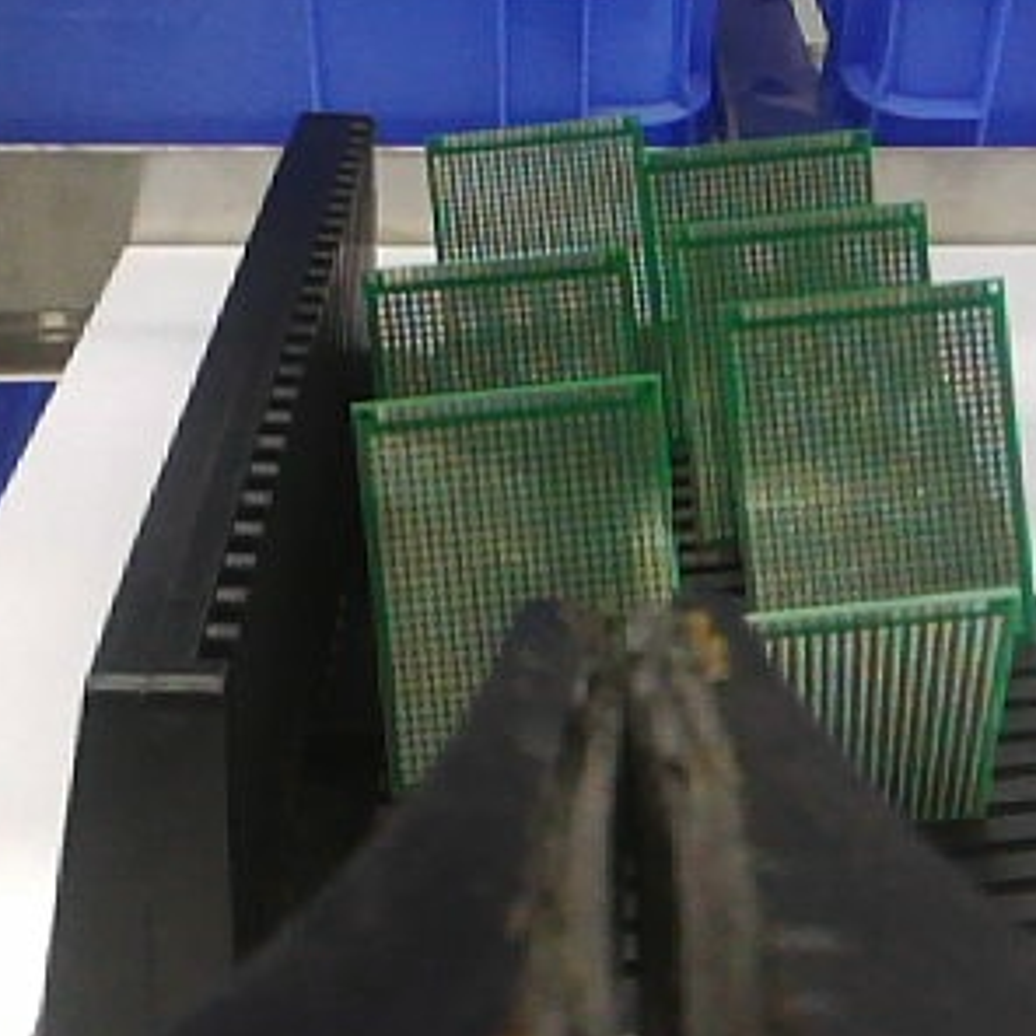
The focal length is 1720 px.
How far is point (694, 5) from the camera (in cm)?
57.3
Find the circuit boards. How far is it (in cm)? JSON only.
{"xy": [516, 558], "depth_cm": 32.9}
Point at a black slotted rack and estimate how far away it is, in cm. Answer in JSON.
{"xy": [215, 575], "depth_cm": 26.8}
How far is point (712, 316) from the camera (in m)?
0.393
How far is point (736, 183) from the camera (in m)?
0.428
